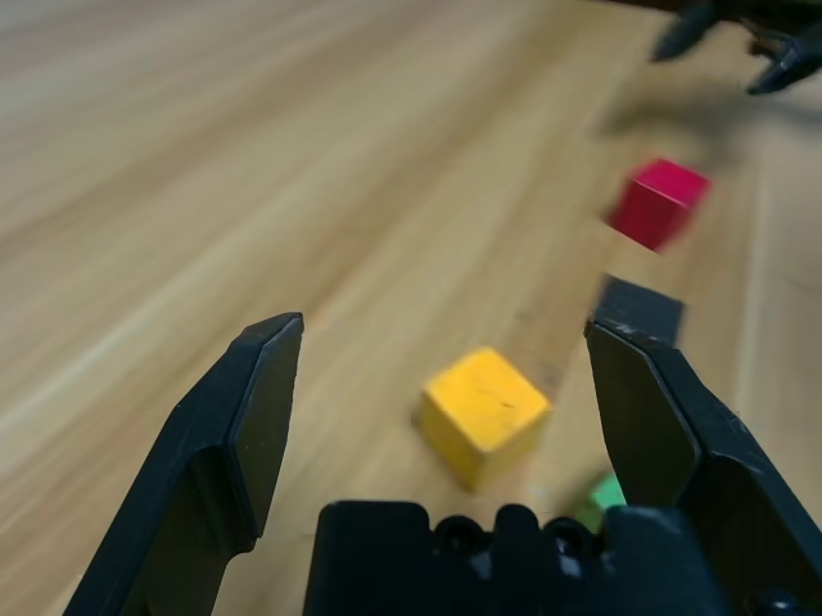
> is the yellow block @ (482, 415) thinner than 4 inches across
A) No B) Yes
B
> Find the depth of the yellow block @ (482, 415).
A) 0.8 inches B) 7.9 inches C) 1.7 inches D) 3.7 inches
B
